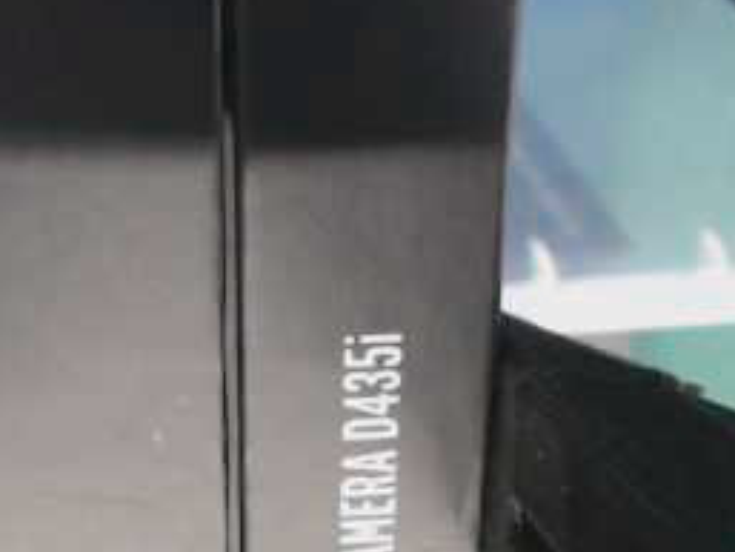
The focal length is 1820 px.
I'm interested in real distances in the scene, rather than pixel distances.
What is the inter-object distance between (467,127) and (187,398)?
0.03m

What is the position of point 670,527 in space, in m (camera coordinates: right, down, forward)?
(0.018, 0.015, 0.112)

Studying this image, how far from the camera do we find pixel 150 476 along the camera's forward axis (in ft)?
0.50

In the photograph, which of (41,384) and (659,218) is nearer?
(41,384)

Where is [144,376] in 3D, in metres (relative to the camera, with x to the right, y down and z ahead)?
(-0.018, 0.008, 0.149)

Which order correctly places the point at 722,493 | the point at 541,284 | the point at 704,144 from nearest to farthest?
the point at 722,493 < the point at 541,284 < the point at 704,144

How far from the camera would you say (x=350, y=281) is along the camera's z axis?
0.15 m

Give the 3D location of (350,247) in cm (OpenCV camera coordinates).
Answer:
(-0.1, -0.2, 14.7)

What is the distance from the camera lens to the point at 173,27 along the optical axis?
0.14 m

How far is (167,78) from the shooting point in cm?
13.8

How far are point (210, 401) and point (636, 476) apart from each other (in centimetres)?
4.3

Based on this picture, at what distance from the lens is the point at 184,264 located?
0.476 ft

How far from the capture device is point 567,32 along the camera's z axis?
404mm

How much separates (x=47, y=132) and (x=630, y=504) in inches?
2.07

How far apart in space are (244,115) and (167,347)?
2.1 centimetres

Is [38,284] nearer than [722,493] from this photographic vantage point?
No

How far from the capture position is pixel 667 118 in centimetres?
37.3

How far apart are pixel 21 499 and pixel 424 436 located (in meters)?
0.03

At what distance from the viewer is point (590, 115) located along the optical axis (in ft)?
1.23

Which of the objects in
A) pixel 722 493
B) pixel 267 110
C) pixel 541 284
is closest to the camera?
pixel 722 493

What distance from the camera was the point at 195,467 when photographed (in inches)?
6.03
